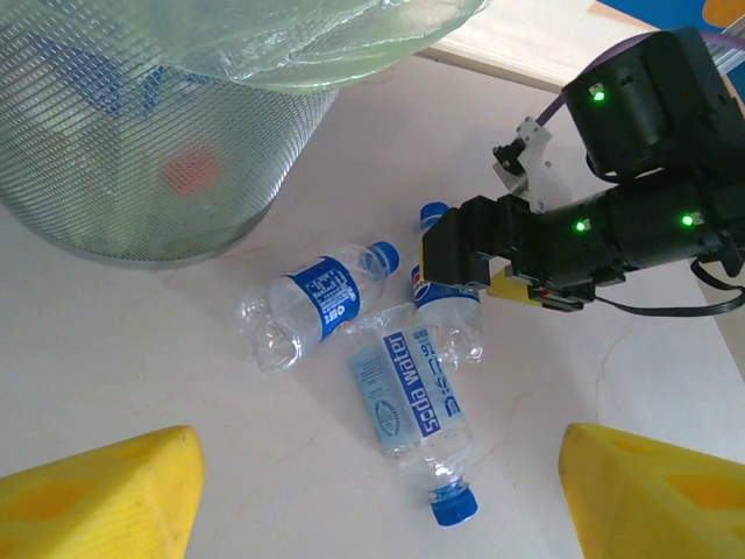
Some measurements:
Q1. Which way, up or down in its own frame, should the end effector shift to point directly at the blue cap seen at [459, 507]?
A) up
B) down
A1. B)

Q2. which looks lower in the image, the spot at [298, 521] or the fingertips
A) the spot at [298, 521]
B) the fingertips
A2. A)

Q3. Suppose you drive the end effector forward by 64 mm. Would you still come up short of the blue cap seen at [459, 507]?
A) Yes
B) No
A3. A)

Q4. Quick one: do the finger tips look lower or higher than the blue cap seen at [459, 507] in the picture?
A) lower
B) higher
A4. B)

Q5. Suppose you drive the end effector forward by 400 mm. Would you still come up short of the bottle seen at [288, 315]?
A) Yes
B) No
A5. B)

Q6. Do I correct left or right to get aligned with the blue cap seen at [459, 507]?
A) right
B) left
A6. A)

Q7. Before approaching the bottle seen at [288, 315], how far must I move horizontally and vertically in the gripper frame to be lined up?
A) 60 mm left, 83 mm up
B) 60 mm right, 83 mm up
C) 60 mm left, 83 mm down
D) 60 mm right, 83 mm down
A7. C)

